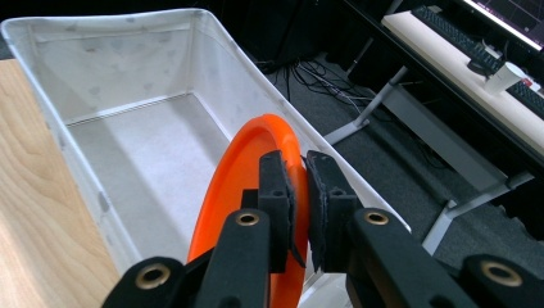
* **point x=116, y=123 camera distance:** 502 millimetres
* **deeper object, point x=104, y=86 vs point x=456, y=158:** point x=456, y=158
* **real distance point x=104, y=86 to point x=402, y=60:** 890 millimetres
